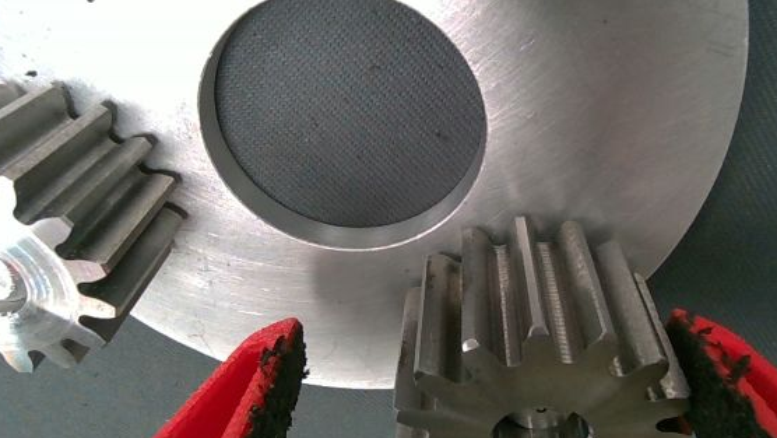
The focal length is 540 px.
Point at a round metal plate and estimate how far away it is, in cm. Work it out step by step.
Position in the image: (604, 48)
Endpoints: (118, 125), (732, 125)
Apparent span = 732 - 118 = 614 px
Actual span ≈ 10.9 cm
Distance from the camera = focal length * actual span / apparent span = 540 * 10.9 / 614 = 9.6 cm
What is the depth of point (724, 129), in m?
0.10
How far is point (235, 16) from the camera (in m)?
0.09
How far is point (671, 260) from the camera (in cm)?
11.6
